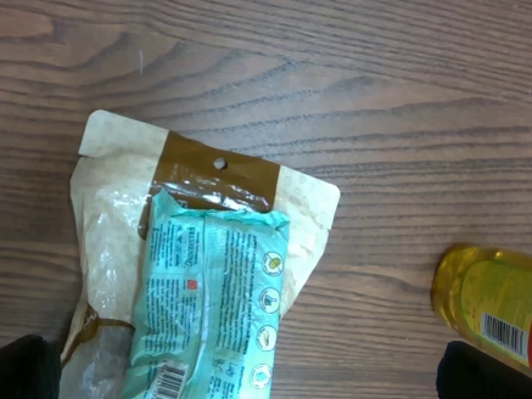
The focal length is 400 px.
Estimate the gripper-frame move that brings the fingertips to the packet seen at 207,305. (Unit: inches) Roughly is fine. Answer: 1 inch to the left, 2 inches down, 4 inches forward
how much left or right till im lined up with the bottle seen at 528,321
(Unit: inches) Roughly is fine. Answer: 6 inches to the right
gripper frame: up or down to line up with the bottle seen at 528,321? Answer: down
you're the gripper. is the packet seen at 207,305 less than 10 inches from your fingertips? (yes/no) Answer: yes
